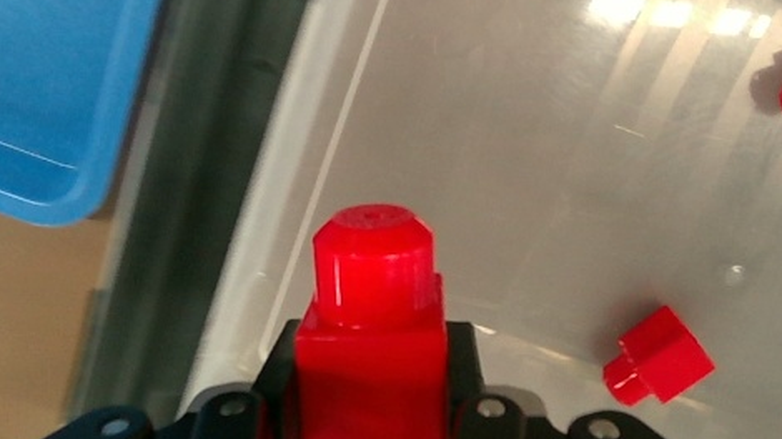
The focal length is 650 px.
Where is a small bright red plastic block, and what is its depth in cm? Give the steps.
Location: (370, 345)
Opposite edges: (296, 347), (446, 347)
Apparent size = 446 - 296 = 150 px
True size ≈ 3.1 cm
Depth = focal length × true size / apparent size = 650 × 3.1 / 150 = 13.4 cm
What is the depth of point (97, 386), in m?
0.199
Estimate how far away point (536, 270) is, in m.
0.377
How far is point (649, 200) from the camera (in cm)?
36.5
